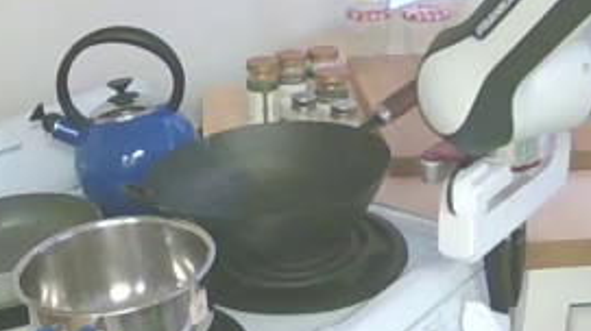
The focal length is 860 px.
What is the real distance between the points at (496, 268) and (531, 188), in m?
0.087
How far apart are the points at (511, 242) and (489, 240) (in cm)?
6.3
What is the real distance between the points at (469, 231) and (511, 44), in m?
0.218
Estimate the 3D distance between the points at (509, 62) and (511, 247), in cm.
29.5
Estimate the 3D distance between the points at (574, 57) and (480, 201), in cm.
16.2
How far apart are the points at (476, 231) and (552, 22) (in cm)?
25.5
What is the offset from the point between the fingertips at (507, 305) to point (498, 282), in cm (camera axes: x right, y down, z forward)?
-1.6, -2.7, -2.0
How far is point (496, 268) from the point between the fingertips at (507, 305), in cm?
5.3
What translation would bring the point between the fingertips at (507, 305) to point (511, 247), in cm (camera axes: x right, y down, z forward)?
-1.1, -6.4, -4.1
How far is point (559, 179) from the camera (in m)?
0.861
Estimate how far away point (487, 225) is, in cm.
76.7
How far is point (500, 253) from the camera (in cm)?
82.6
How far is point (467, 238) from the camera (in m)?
0.751
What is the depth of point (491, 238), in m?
0.777
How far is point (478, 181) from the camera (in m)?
0.748
